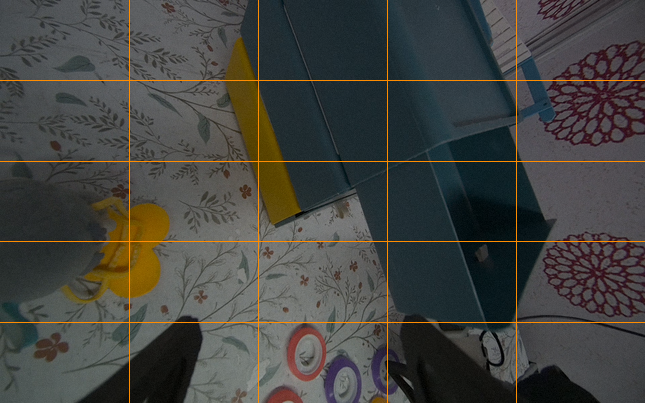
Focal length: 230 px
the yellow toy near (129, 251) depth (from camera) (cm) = 20.7
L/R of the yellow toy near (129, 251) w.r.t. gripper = left
